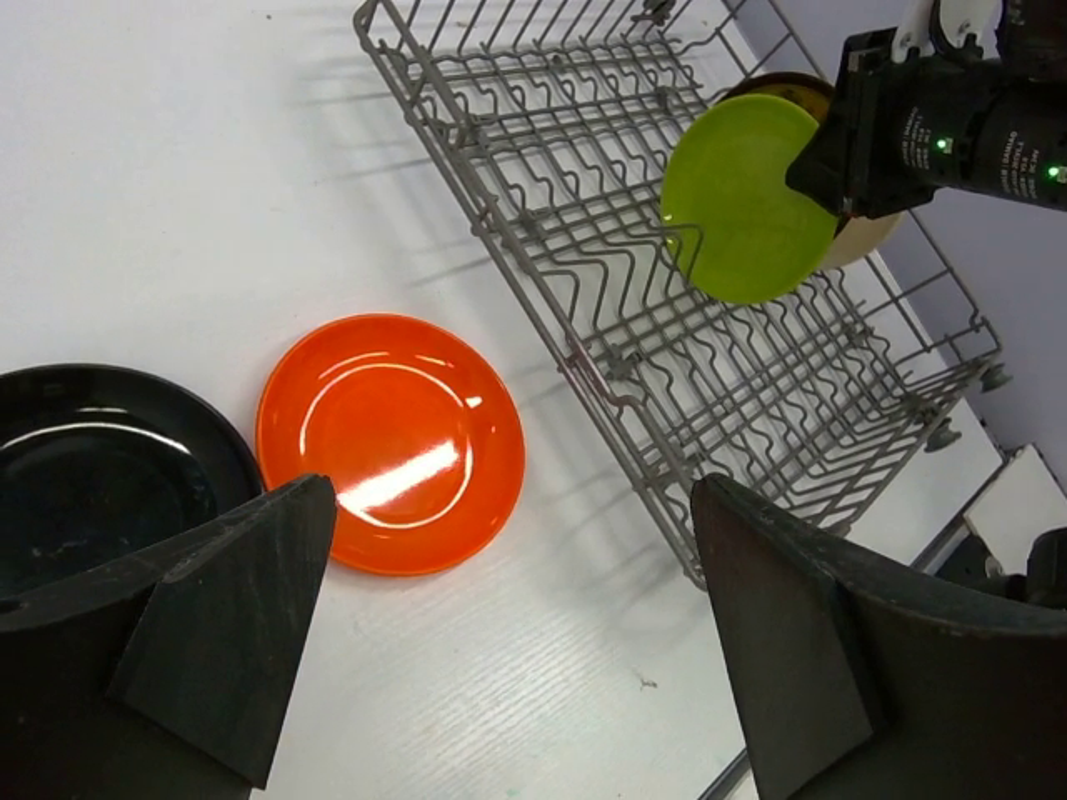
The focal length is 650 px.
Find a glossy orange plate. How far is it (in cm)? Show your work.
Location: (379, 404)
Edge pixels: (299, 342), (487, 540)
Size in the image = √((487 - 299)² + (540 - 342)²) = 273 px
Physical size ≈ 14.9 cm
Distance from the camera = focal length × physical size / size in the image = 650 × 14.9 / 273 = 35.5 cm
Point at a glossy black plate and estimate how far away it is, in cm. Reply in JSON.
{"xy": [117, 459], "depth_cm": 29.8}
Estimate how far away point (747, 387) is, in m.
0.53
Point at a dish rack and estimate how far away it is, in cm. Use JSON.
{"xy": [551, 109], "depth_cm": 52.7}
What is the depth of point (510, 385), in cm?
42.4
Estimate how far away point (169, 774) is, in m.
0.09
